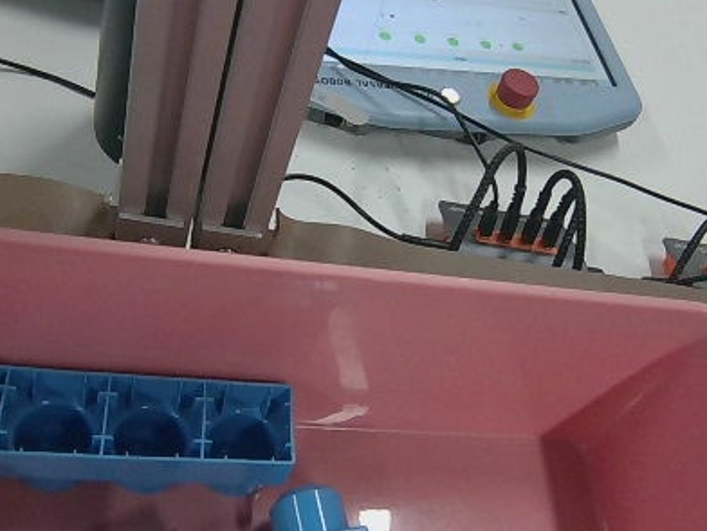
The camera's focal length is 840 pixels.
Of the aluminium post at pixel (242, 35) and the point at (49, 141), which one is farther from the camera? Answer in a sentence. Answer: The point at (49, 141) is further.
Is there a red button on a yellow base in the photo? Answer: Yes, there is
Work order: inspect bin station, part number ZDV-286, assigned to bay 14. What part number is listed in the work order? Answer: The part number listed is ZDV-286.
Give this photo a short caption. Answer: Pink bin on a robot workbench
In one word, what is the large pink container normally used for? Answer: Storage
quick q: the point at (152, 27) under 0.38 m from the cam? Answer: yes
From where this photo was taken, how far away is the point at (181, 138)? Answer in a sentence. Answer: Its depth is about 0.315 m.
